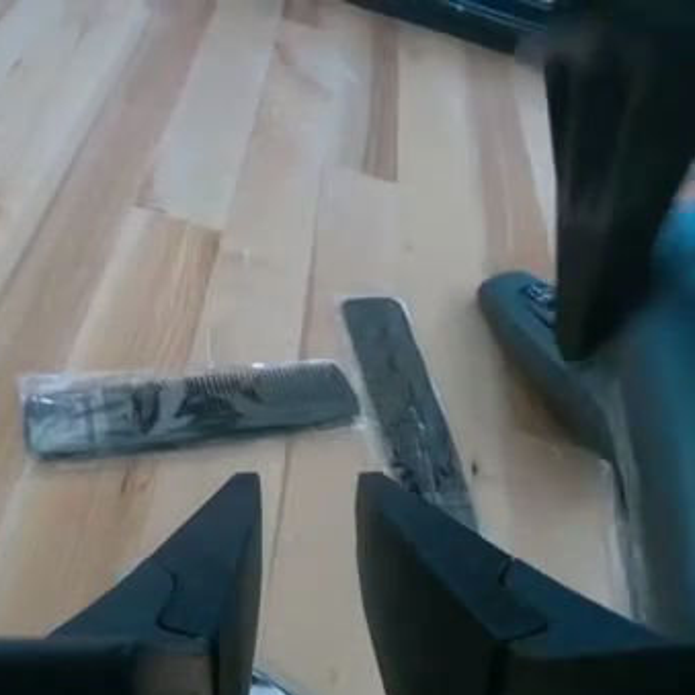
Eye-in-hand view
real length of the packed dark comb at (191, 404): 13.0 centimeters
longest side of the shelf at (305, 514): shelf not found
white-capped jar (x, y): not in view
